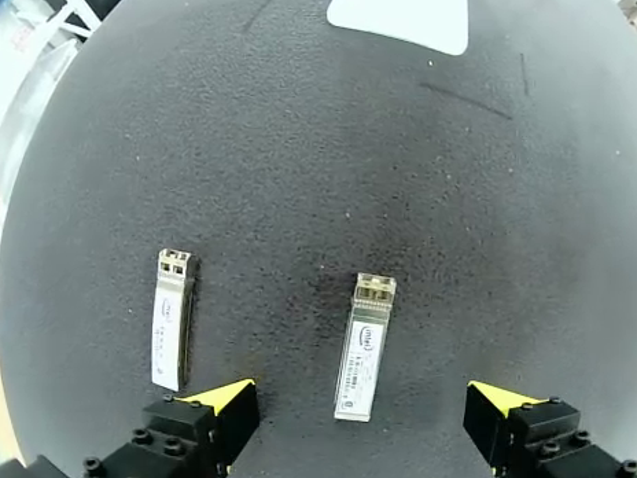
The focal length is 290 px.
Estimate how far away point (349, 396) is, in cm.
10.4
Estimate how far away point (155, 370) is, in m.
0.10
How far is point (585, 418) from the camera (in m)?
0.13
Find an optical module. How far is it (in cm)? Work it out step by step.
Position in the image: (365, 345)
Opposite edges: (343, 344), (382, 352)
Size in pixels = sqrt((382 - 343)^2 + (352 - 344)^2) = 40 px
Physical size ≈ 1.5 cm
Depth = focal length * physical size / size in pixels = 290 * 1.5 / 40 = 10.9 cm
